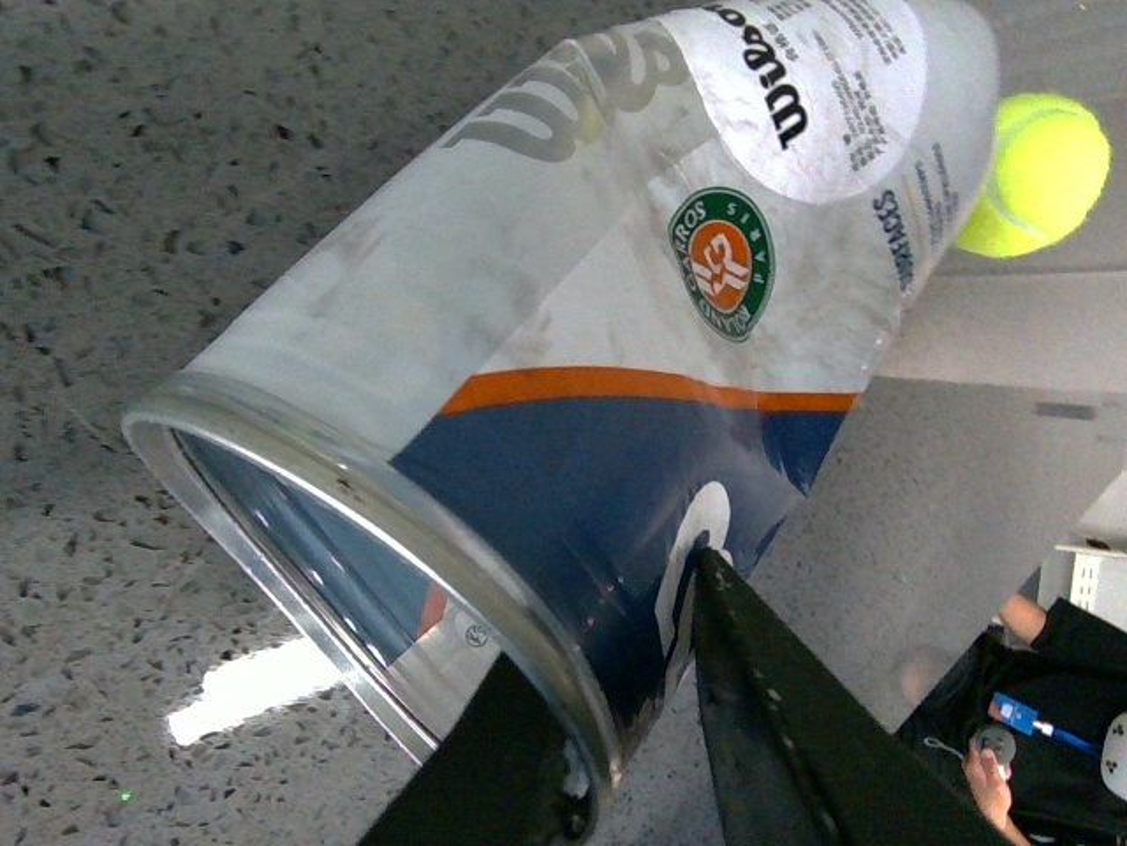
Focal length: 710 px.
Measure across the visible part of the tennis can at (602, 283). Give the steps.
True span ≈ 8.9 cm
Edge pixels: (457, 123), (798, 499)
Span in pixels = √((798 - 457)² + (499 - 123)²) = 508 px
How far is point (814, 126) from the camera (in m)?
0.124
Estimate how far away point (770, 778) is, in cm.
7.0
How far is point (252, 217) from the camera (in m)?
0.119
